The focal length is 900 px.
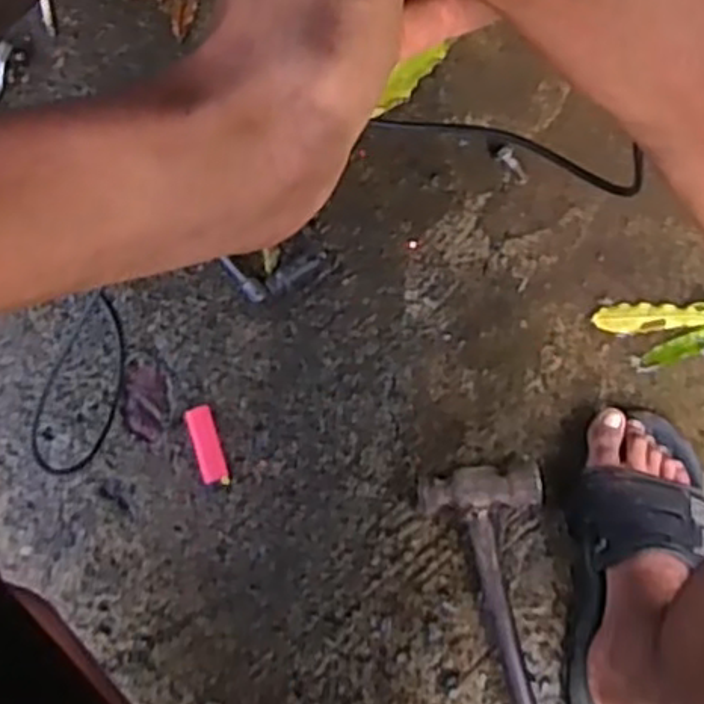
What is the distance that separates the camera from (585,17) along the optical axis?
0.222 meters

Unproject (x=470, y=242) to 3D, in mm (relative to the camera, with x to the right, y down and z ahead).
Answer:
(118, -113, 896)

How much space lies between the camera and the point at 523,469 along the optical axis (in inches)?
32.86

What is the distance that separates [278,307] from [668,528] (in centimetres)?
39.1

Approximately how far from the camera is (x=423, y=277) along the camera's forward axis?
88.9 cm

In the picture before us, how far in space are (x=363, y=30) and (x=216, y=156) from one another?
0.041 meters

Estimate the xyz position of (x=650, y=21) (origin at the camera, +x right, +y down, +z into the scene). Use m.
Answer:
(0.077, -0.085, 0.218)

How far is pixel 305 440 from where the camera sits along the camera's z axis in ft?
2.852

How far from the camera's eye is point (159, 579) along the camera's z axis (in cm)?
85.7

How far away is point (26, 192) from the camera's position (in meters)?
0.179

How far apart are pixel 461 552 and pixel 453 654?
8.1 centimetres

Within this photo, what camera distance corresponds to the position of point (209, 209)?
0.198m

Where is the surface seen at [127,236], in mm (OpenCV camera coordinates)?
(-48, -26, 194)

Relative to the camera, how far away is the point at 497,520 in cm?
85.3

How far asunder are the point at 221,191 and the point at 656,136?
122 mm

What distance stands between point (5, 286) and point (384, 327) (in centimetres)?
70.3

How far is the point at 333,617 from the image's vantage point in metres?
0.854

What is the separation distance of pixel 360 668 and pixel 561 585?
0.187m
